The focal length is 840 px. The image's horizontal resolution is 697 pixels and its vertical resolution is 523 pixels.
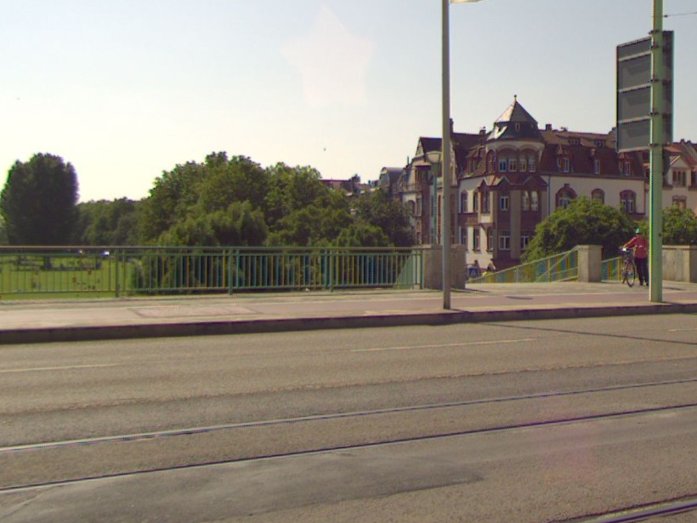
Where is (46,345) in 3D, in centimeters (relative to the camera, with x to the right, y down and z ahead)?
(-396, 107, 1199)

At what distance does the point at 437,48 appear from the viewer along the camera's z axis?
54.3 feet

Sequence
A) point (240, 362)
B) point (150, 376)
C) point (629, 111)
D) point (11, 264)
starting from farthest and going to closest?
point (629, 111) → point (11, 264) → point (240, 362) → point (150, 376)

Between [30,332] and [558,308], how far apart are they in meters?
9.74

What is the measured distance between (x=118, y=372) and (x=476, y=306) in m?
8.59

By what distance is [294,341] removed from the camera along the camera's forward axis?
481 inches

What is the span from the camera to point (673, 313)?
1594 cm

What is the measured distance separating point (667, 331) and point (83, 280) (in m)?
12.2

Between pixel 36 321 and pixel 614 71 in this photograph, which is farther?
pixel 614 71

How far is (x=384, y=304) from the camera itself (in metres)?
16.2

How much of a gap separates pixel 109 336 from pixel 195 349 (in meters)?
2.42

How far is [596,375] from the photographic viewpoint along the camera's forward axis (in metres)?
8.22

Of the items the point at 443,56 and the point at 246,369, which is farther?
the point at 443,56

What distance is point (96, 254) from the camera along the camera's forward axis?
18.9 m

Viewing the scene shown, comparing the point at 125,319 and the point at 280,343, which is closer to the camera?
the point at 280,343

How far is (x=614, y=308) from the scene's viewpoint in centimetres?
1736

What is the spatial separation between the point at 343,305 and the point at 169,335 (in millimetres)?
3696

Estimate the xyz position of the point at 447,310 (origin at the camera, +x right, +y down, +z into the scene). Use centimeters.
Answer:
(192, 92, 1606)

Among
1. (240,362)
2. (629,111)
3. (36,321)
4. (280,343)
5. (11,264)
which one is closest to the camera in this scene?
(240,362)

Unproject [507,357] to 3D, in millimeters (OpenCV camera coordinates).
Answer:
(1955, 1130, 10071)

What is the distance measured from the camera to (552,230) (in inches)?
2568

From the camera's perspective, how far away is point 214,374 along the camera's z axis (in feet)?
30.3

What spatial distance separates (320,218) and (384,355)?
189 ft
